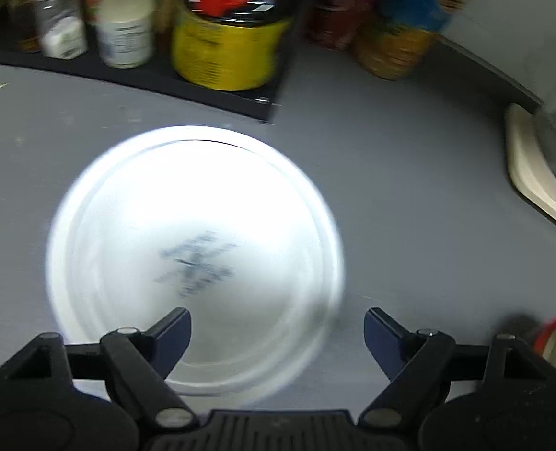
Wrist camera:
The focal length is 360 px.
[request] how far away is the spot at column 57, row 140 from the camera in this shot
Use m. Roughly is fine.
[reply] About 0.27 m from the camera.
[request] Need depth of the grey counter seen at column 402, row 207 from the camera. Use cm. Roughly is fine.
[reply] Approximately 33 cm.
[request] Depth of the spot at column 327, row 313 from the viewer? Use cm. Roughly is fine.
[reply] I'd say 24 cm.
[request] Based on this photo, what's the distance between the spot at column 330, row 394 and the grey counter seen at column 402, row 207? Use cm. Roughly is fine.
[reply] That's roughly 19 cm.
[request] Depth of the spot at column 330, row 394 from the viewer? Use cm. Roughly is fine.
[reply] 26 cm from the camera.
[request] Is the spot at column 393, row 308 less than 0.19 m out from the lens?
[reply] Nope
